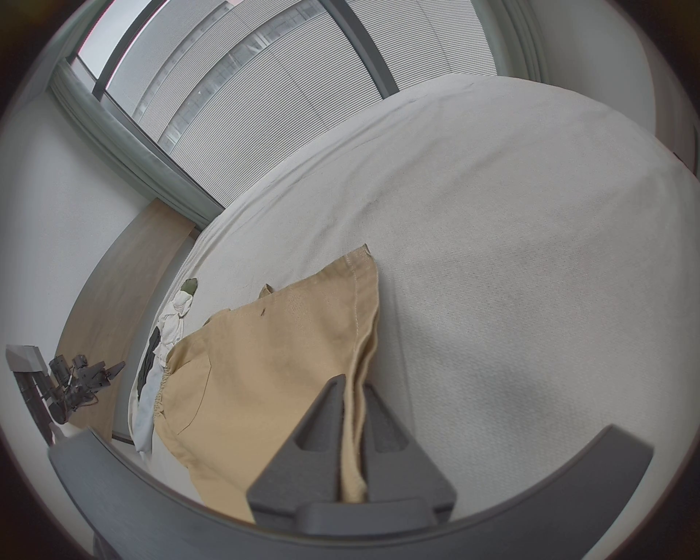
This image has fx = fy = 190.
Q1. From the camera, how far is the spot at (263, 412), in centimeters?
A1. 12.2 cm

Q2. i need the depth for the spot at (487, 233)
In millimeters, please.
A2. 127 mm

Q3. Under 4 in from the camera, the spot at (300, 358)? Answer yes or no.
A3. no

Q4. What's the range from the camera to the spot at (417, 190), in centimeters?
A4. 19.8 cm

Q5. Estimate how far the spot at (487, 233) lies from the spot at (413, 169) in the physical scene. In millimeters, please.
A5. 153 mm

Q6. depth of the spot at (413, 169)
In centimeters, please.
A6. 22.6 cm

